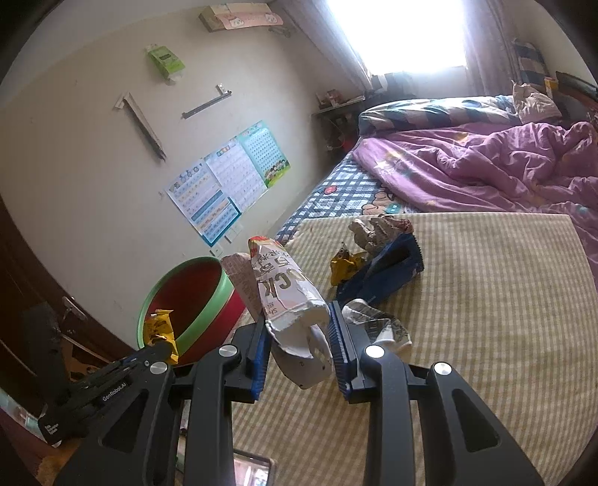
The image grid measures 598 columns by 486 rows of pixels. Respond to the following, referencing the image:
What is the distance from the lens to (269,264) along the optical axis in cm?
13.3

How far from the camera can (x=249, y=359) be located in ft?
0.248

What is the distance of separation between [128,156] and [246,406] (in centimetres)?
157.4

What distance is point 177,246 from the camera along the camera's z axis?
144.9 centimetres

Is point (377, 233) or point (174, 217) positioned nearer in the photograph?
point (377, 233)

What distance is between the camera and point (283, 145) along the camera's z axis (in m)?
2.128

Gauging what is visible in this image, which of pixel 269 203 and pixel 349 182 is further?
pixel 269 203

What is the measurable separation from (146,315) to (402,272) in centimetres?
47.6

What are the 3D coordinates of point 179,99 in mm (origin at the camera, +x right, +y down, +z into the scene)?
(-899, -1149, 1275)

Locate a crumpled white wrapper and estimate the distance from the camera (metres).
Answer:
(378, 325), 0.208 metres

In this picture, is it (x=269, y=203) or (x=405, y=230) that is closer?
(x=405, y=230)

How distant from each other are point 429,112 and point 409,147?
38.2cm

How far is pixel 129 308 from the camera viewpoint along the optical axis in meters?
1.183

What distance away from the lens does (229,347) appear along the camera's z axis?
79mm

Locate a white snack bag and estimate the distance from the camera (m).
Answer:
(284,288), 0.115 m

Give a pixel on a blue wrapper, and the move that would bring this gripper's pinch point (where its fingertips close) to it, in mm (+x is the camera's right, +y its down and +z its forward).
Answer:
(385, 273), offset (93, -13, 111)

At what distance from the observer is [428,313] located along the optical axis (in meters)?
0.222

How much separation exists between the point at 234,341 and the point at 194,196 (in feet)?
5.455

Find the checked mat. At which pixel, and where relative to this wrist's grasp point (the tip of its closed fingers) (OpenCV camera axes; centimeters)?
(486, 299), offset (20.9, 1.7, 6.2)

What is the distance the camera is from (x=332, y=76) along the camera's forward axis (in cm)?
222.0

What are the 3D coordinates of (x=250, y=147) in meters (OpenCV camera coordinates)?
(-0.423, -0.914, 1.838)

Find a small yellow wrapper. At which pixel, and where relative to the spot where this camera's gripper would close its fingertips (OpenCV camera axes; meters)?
[346,265], offset (0.059, -0.019, 0.161)
